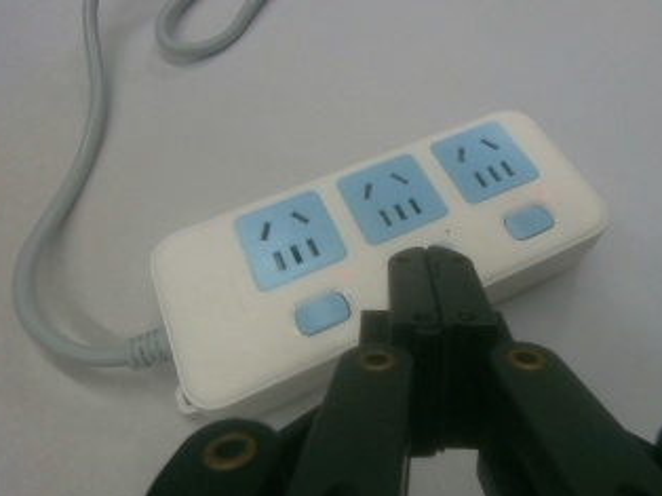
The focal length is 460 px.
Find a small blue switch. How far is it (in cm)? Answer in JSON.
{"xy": [325, 311], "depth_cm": 15.6}
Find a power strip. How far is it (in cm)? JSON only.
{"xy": [268, 275], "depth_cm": 16.2}
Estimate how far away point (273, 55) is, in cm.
26.2
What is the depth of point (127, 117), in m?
0.240
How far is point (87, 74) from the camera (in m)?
0.256
